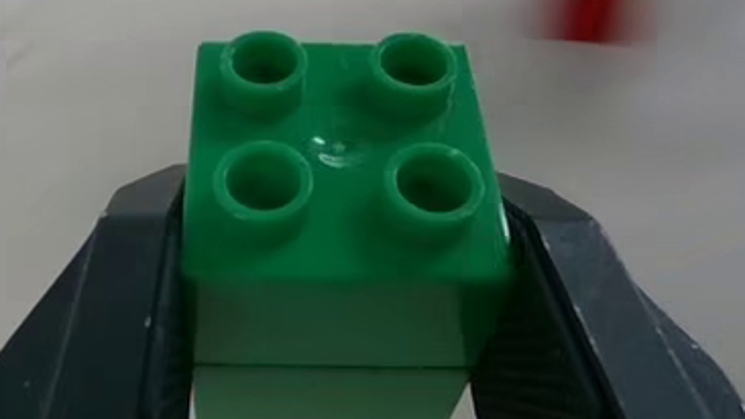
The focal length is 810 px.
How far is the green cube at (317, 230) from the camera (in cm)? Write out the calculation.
Real size ≈ 3.1 cm
Edge pixels: (184, 229), (508, 233)
Size in the image = sqrt((508 - 184)^2 + (233 - 229)^2) = 324 px
Distance = focal length * real size / size in the image = 810 * 3.1 / 324 = 7.8 cm
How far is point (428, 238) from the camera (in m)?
0.07
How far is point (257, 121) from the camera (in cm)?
8.6
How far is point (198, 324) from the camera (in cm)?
8.1
